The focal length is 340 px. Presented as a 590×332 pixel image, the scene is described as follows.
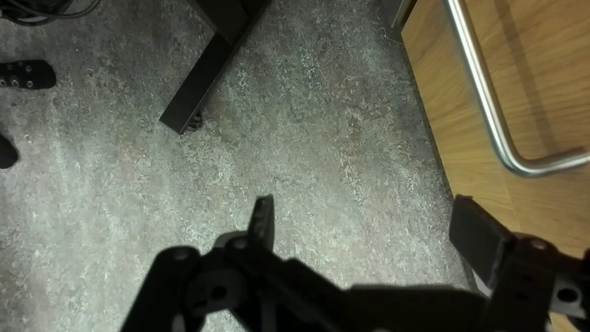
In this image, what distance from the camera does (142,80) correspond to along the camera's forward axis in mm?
979

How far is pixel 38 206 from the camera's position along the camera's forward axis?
1009 millimetres

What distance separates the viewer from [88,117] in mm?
996

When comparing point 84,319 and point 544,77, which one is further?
point 84,319

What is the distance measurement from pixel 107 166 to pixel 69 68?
0.318 metres

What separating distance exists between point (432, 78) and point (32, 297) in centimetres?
125.3

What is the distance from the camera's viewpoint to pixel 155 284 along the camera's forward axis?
95 mm

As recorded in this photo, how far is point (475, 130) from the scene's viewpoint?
0.594 m

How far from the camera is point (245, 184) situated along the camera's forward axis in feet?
3.087

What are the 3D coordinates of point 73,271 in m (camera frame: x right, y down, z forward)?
(-0.658, 0.310, 0.997)

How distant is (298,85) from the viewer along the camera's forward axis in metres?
0.927

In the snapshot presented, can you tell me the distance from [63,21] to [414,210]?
115.3 cm

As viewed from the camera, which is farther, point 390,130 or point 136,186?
point 136,186

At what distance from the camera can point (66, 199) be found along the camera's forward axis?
1000 mm

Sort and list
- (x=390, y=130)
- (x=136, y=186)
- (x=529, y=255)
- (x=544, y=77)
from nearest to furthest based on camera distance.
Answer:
(x=529, y=255) → (x=544, y=77) → (x=390, y=130) → (x=136, y=186)

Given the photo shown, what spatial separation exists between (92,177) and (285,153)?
1.886ft

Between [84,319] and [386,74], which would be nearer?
[386,74]

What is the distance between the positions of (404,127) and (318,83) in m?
0.258

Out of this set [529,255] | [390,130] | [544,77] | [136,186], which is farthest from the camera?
[136,186]

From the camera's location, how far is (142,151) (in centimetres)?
97.5

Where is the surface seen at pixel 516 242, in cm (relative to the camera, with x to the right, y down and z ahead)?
(7.7, 2.7, 11.9)

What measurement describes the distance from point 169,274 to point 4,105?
1272 millimetres

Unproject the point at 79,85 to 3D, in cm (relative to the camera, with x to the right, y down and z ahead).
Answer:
(-64.3, -23.9, 100.1)
